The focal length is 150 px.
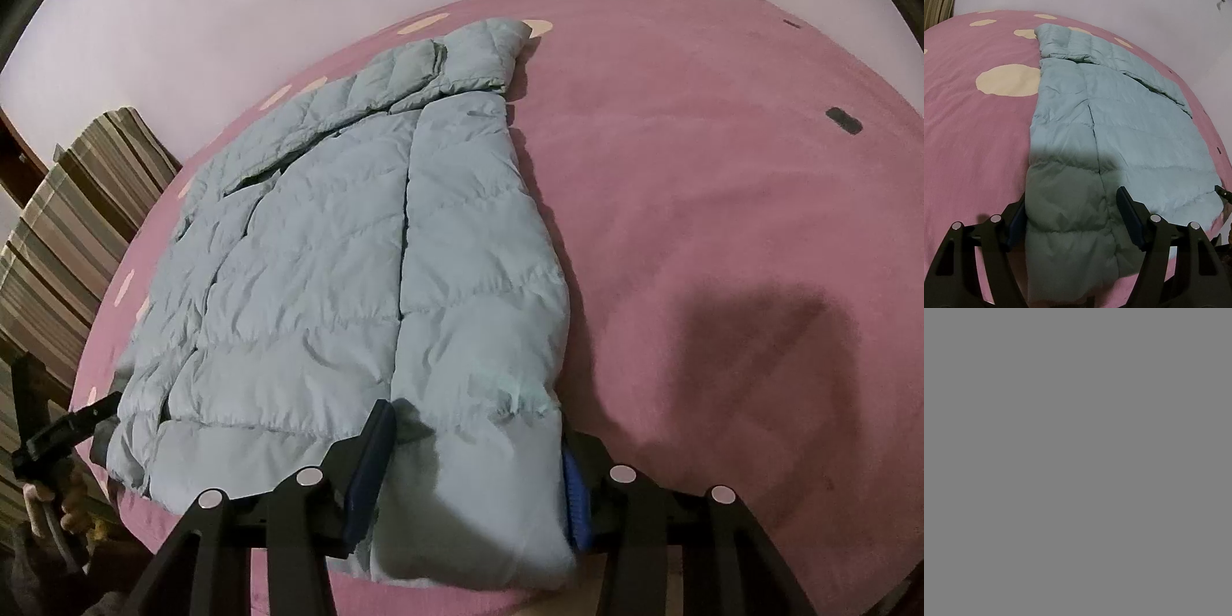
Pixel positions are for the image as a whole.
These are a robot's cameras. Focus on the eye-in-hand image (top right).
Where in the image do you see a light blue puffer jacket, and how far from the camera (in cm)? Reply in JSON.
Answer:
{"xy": [1124, 123], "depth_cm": 16.9}

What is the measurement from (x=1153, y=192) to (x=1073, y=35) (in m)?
0.377

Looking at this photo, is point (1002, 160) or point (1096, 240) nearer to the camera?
point (1096, 240)

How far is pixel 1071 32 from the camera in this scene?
10.84 inches

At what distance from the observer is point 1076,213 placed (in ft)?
0.321

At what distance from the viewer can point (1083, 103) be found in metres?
0.165

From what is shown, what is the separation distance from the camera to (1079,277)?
0.072m

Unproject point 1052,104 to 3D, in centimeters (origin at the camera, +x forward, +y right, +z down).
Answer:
(15.2, -2.7, -5.5)

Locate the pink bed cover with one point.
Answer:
(946, 142)

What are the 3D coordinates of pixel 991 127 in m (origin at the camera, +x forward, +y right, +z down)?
(0.123, -0.086, -0.026)

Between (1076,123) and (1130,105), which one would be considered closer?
(1076,123)

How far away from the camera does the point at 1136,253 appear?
9.1 cm

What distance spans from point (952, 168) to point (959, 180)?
0.56 inches

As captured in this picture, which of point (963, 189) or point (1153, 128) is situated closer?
point (963, 189)

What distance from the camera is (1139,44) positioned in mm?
642

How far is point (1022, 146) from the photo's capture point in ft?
0.418

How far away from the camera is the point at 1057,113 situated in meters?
0.146

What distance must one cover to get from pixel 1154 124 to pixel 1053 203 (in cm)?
18.8

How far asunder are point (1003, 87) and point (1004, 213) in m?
0.156
